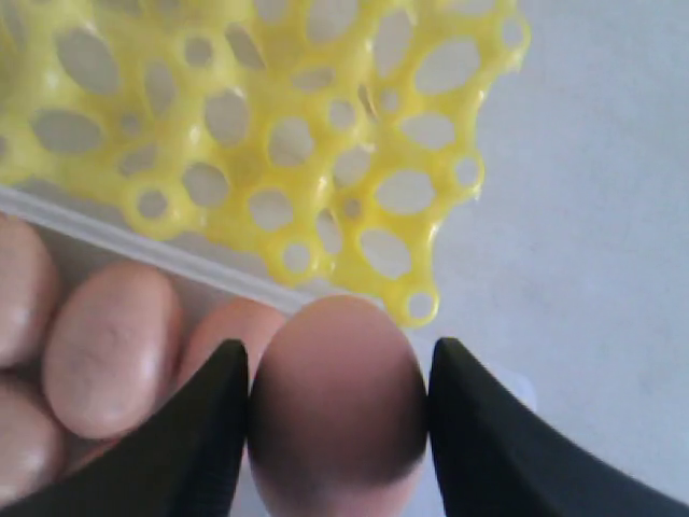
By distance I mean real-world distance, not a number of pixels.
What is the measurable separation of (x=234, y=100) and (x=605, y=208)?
0.180 m

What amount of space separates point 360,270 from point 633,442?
16.9 cm

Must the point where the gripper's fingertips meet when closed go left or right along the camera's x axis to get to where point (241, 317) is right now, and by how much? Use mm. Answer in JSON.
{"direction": "left", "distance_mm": 35}

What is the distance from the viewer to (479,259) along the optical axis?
0.247 meters

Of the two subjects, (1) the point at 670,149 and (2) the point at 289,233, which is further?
(1) the point at 670,149

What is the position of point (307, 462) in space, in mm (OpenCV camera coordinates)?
(-7, 43, 102)

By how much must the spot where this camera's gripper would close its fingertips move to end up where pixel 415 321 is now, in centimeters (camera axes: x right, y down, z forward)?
(2.8, 0.0, 8.1)

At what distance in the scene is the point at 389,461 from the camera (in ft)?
0.339

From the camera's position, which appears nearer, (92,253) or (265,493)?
(265,493)

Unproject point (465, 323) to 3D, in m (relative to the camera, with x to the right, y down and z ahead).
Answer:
(0.057, 0.040, 0.246)

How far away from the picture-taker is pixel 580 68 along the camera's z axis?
10.00 inches

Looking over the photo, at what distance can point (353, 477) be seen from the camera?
101 millimetres

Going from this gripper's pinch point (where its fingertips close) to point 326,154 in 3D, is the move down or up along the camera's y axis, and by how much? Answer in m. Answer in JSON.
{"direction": "up", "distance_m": 0.062}

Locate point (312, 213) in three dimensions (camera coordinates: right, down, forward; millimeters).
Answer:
(-11, -8, 196)

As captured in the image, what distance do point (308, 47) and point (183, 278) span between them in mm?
102

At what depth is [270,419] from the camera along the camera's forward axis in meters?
0.106

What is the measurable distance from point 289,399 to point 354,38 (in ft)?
0.436

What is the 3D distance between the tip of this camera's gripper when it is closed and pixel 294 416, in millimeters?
19

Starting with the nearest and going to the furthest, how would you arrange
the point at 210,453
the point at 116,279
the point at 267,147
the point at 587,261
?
the point at 210,453, the point at 116,279, the point at 267,147, the point at 587,261

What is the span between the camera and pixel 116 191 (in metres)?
0.181

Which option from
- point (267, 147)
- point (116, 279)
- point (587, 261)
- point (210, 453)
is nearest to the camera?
point (210, 453)

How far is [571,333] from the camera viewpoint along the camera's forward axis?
0.836 ft

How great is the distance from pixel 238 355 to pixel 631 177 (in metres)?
0.227

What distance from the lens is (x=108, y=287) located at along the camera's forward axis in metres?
0.176

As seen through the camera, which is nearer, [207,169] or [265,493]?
[265,493]

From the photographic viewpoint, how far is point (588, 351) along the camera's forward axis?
0.840ft
